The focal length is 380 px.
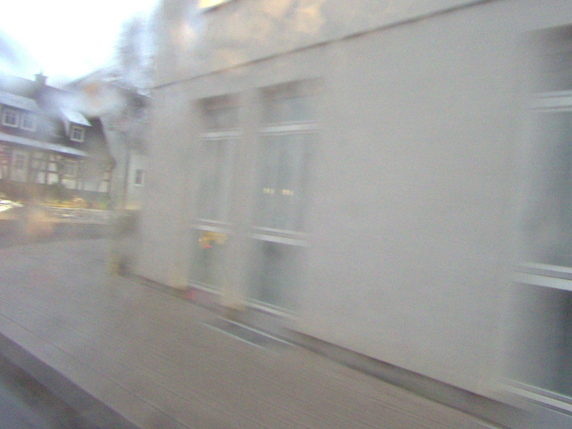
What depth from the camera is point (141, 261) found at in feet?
20.8

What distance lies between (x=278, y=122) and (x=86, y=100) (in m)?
3.63

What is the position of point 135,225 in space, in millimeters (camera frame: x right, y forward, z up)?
(-2877, 7515, -207)

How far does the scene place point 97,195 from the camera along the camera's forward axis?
3034 cm

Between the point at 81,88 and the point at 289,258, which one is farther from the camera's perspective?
the point at 81,88

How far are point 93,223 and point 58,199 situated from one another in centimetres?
1174

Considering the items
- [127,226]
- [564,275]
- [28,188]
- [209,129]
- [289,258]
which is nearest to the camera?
[564,275]

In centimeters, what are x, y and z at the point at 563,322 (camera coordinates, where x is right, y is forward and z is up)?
(218, 288, -82)

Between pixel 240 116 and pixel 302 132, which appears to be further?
pixel 240 116

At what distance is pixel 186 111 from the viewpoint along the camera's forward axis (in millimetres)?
5781

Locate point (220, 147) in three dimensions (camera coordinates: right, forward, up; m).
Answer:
(-0.96, 5.69, 0.94)

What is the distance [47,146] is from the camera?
90.3 feet

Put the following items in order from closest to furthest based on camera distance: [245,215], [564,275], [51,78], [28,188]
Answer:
[564,275], [245,215], [51,78], [28,188]

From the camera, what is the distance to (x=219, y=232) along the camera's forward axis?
211 inches

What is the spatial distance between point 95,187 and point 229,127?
2839 cm

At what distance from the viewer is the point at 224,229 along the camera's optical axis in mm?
5132

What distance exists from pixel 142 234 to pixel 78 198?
97.9ft

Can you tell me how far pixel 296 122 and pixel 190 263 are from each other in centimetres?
257

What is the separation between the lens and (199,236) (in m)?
5.74

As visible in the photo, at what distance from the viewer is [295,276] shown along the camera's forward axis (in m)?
4.08

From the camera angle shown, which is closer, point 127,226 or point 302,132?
point 302,132

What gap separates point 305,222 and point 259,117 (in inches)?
61.8

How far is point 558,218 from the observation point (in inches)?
111
